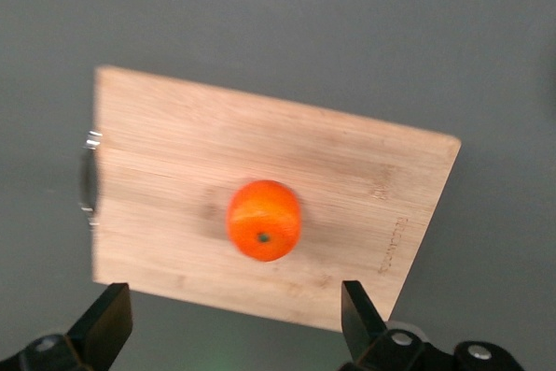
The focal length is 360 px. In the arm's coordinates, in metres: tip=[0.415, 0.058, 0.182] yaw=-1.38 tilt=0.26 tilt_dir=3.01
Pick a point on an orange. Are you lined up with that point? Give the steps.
Orange: pixel (264, 210)
Where the gripper would land: (265, 168)
Offset right in the picture: about 0.002 m
Offset up in the picture: about -0.020 m
Picture right, in the arm's axes = (cos(yaw), sin(yaw)) = (cos(-1.38), sin(-1.38)) = (0.190, -0.982)
Picture up, in the arm's axes = (-sin(yaw), cos(yaw)) = (0.982, 0.190)
Move = offset right * picture right + offset up * picture up = 0.002 * (0.190, -0.982) + (-0.020) * (0.982, 0.190) = (-0.019, -0.006) m
Goal = tip + move = (0.415, 0.058) + (-0.019, -0.006) = (0.396, 0.052) m
Length of the move = sqrt((-0.019)^2 + (-0.006)^2) = 0.01992 m
Lined up (within 0.02 m)? 0.01992 < 0.02, so yes
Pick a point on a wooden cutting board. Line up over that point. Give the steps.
Wooden cutting board: pixel (181, 143)
Where the gripper would land: (265, 168)
Offset right in the picture: about -0.079 m
Offset up in the picture: about 0.024 m
Picture right, in the arm's axes = (cos(yaw), sin(yaw)) = (cos(-1.38), sin(-1.38)) = (0.190, -0.982)
Picture up, in the arm's axes = (-sin(yaw), cos(yaw)) = (0.982, 0.190)
Move = offset right * picture right + offset up * picture up = -0.079 * (0.190, -0.982) + 0.024 * (0.982, 0.190) = (0.009, 0.082) m
Goal = tip + move = (0.415, 0.058) + (0.009, 0.082) = (0.424, 0.140) m
Length of the move = sqrt(0.009^2 + 0.082^2) = 0.082 m
Lined up to begin with (within 0.02 m)? 0.082 >= 0.02, so no
